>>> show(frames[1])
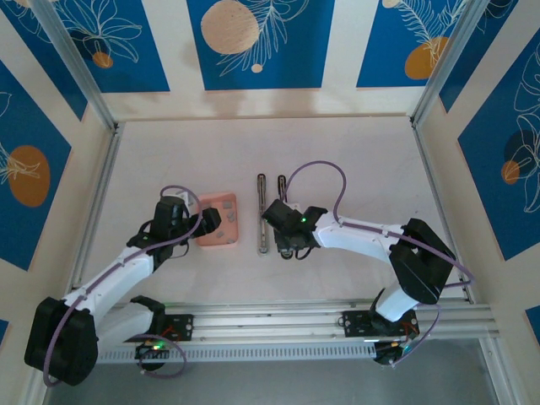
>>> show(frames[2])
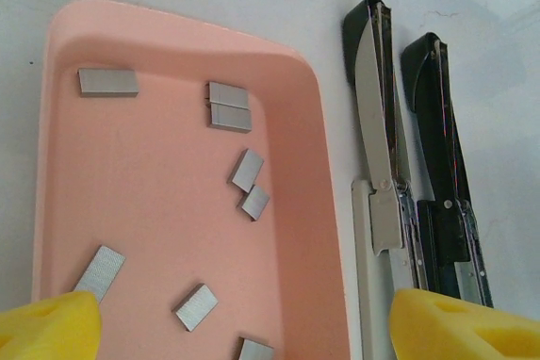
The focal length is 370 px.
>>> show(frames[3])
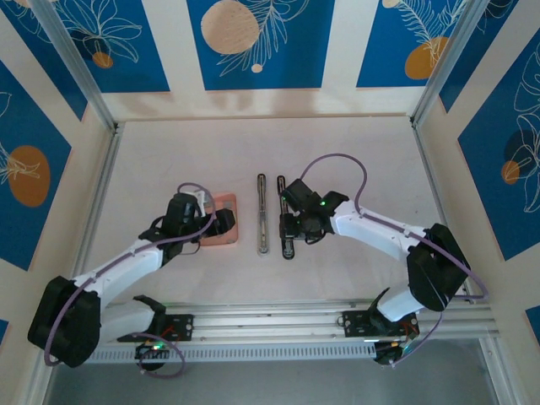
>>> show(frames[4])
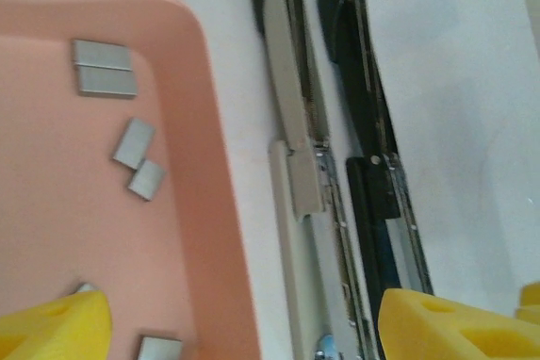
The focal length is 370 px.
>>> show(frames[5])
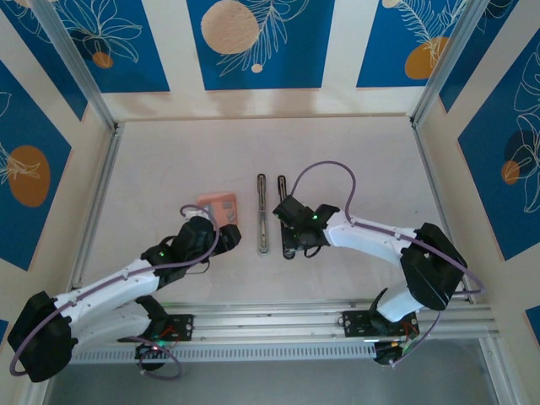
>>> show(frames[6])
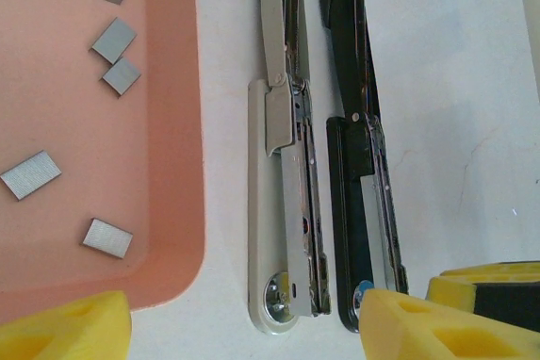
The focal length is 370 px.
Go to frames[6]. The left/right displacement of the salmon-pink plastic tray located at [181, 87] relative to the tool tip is 29 millimeters to the left.
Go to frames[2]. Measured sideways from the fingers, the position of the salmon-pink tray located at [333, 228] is 44 millimeters to the right.
